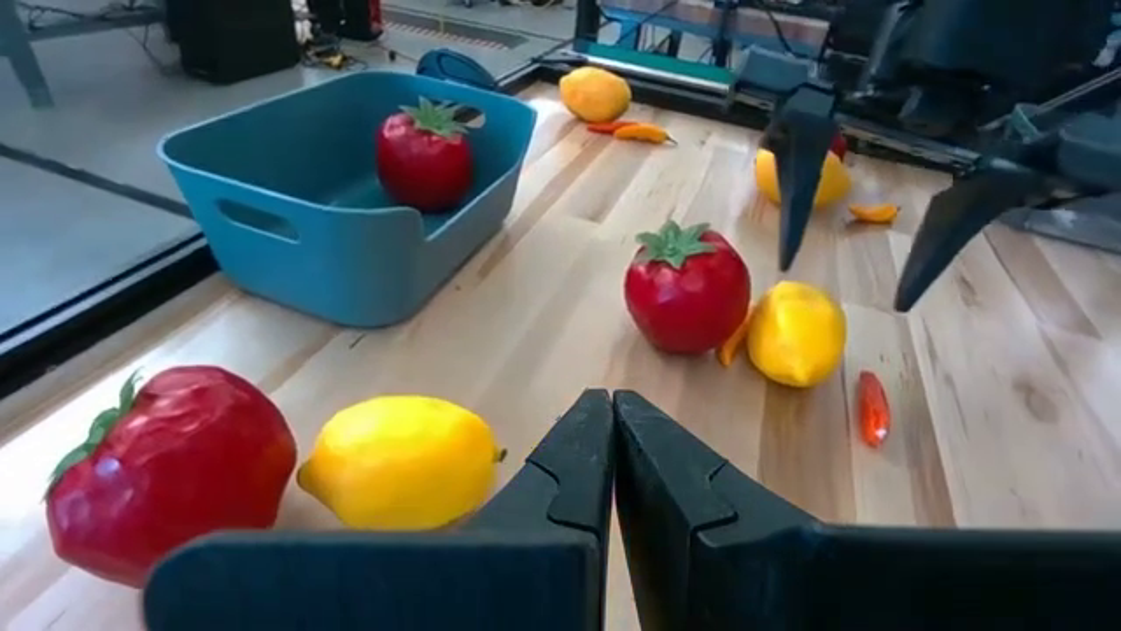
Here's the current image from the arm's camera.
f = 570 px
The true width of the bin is 20.7 cm.
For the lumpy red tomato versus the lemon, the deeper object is the lemon.
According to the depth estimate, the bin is 40.5 cm from the camera.
